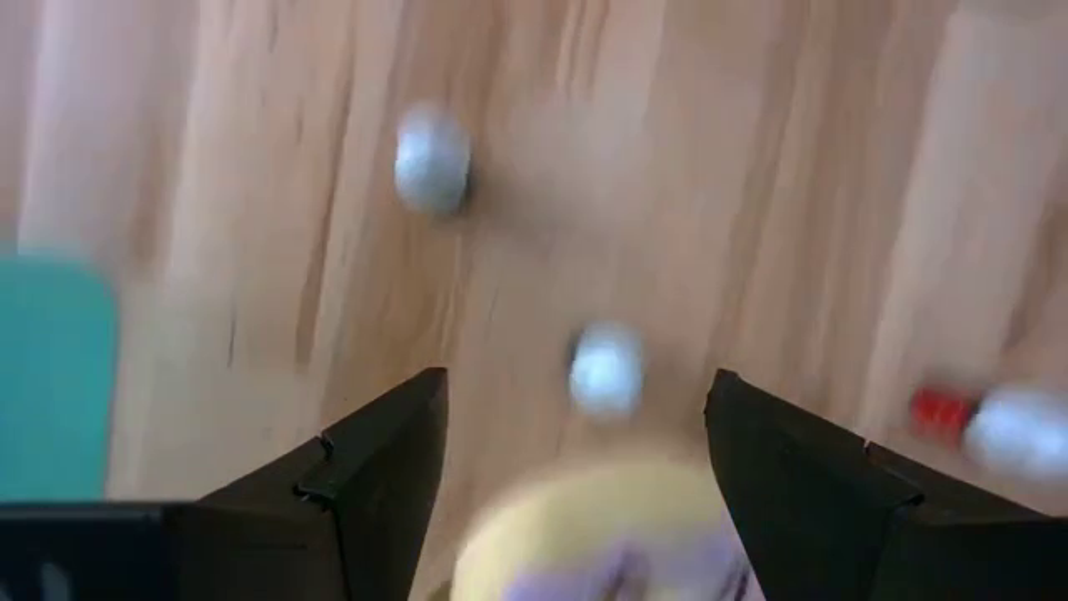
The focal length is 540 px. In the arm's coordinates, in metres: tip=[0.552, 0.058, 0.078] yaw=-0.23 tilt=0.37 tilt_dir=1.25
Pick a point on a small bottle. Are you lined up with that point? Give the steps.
Small bottle: at (604, 368)
Spot straight below the gripper: (576, 385)
Gap right in the picture: about 0.006 m
Gap up in the picture: about 0.005 m
Picture right, in the arm's axes = (cos(yaw), sin(yaw)) = (cos(-0.23), sin(-0.23)) = (0.974, -0.228)
Picture up, in the arm's axes = (-sin(yaw), cos(yaw)) = (0.228, 0.974)
Move = gap right * picture right + gap up * picture up = 0.006 * (0.974, -0.228) + 0.005 * (0.228, 0.974) = (0.007, 0.004) m
Target = tip + move = (0.552, 0.058) + (0.007, 0.004) = (0.559, 0.062) m
Distance to move = sqrt(0.007^2 + 0.004^2) = 0.008 m
Lined up (within 0.02 m)? 0.008 < 0.02, so yes
